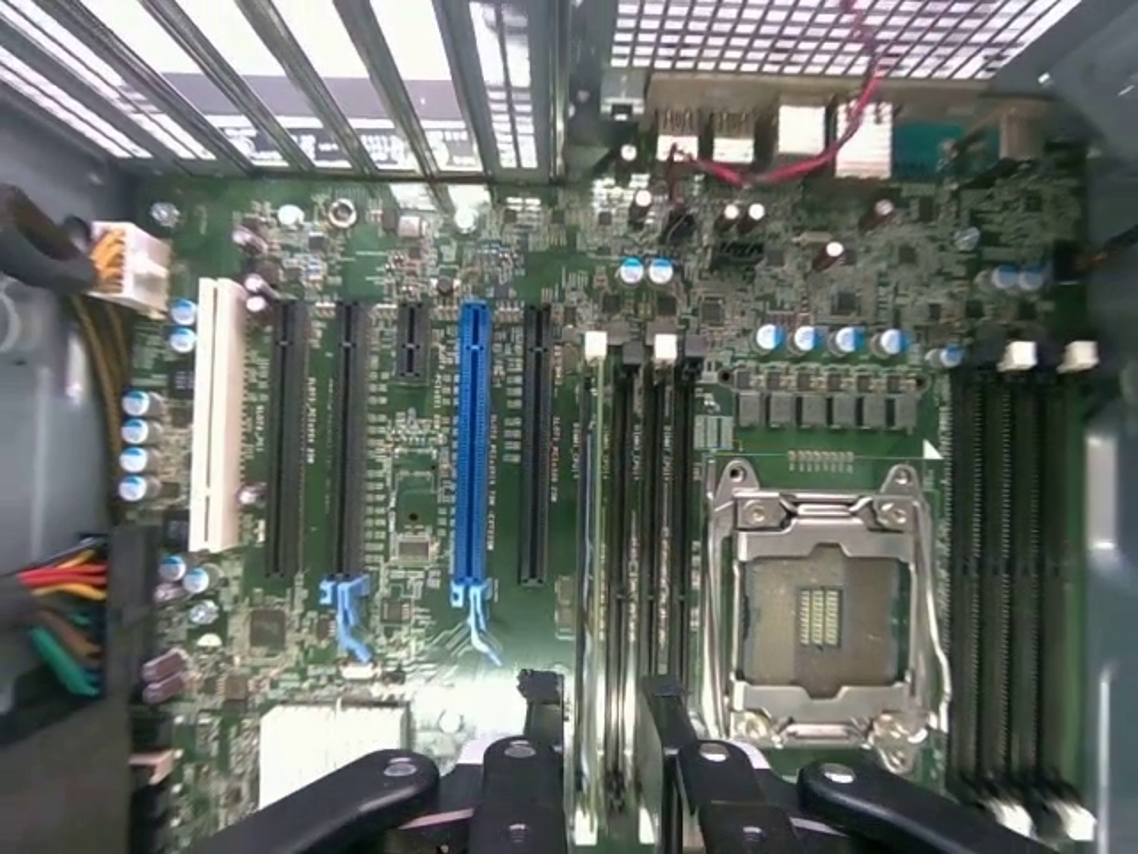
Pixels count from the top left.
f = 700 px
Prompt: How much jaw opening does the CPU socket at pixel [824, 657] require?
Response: Around 0.079 m

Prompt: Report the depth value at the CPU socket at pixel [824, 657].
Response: Around 0.234 m

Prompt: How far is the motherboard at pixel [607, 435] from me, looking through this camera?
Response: Around 0.236 m

